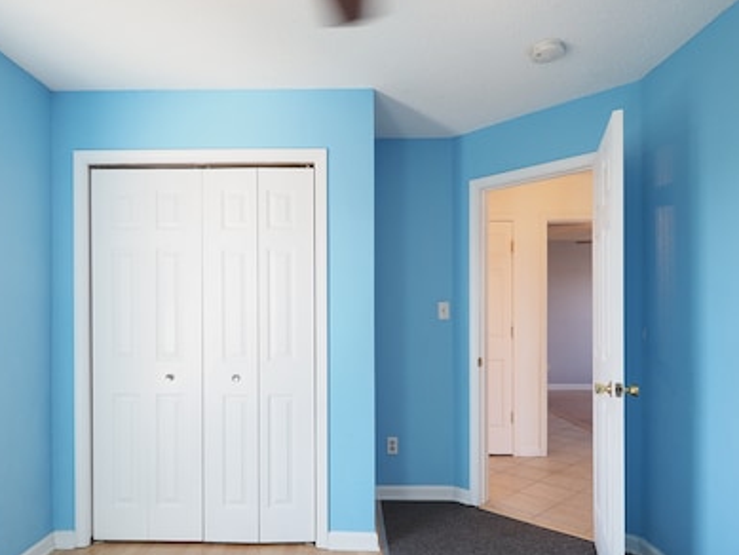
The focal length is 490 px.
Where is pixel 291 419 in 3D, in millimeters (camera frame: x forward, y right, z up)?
(2573, -428, -772)

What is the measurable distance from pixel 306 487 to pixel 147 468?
2.85ft

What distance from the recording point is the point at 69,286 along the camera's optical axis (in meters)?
2.52

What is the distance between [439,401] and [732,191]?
1978mm

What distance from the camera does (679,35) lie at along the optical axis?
2.25 meters

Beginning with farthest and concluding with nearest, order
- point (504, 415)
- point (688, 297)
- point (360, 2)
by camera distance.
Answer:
1. point (504, 415)
2. point (688, 297)
3. point (360, 2)

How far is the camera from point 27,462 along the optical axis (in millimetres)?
2260

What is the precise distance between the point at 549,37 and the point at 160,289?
2204mm

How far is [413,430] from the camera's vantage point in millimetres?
3300

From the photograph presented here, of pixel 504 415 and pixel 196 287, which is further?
pixel 504 415

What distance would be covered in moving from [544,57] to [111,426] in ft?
9.30

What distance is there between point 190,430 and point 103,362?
604mm

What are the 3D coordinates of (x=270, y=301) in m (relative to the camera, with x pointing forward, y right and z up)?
(2.61, -0.54, -0.14)

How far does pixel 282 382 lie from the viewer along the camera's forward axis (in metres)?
2.58

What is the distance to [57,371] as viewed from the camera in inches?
97.7

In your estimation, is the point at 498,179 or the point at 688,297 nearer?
the point at 688,297

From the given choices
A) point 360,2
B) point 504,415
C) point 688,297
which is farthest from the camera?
point 504,415

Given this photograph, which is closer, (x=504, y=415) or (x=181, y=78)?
(x=181, y=78)

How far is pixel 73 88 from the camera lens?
256 centimetres

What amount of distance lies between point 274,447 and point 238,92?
1.91 m

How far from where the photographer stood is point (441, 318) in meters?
3.36

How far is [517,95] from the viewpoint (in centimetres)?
279

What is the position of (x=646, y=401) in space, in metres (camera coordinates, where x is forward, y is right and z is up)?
(2.55, 1.40, -0.64)
